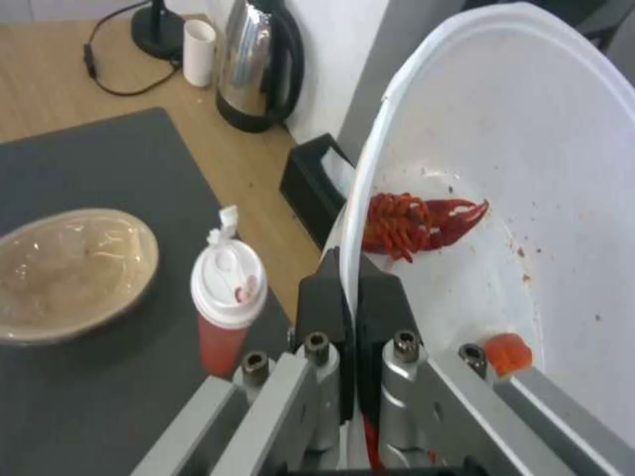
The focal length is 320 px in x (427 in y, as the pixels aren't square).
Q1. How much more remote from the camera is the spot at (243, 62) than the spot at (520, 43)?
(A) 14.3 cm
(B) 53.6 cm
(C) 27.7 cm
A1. B

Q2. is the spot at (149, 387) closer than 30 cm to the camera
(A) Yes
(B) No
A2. B

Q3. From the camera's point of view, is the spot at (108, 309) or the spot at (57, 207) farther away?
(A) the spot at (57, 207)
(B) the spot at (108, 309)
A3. A

